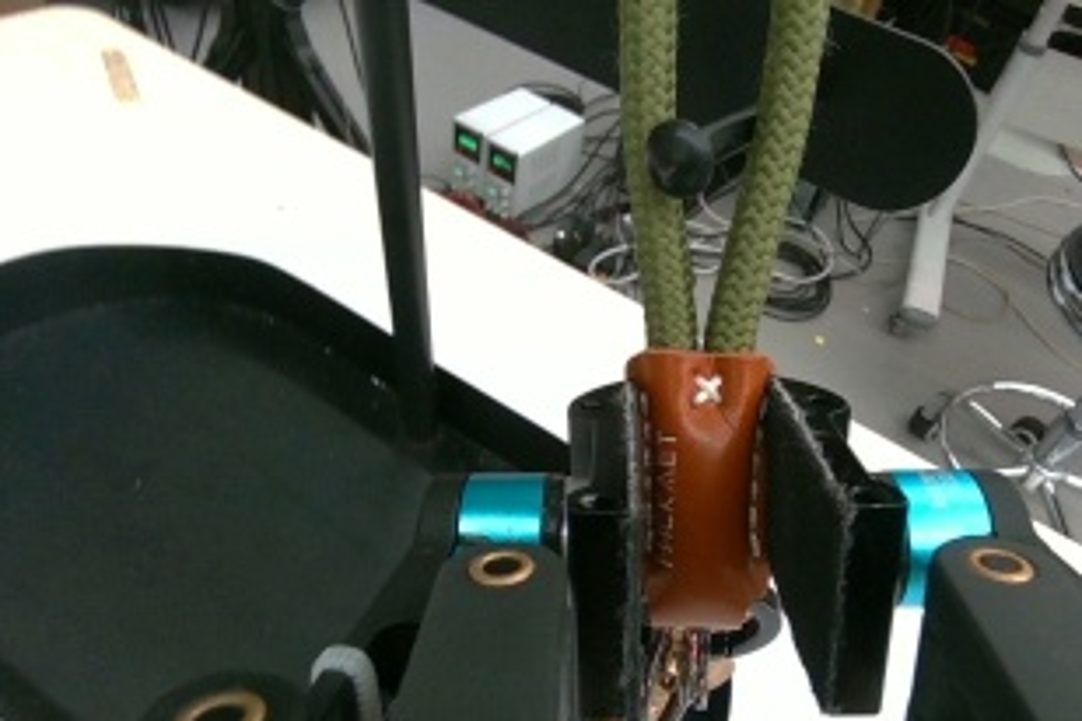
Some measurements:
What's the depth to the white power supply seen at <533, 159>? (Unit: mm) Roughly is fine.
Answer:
1359
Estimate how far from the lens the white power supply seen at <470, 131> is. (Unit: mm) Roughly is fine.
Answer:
1331
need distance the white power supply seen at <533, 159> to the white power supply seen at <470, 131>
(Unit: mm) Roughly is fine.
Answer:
118
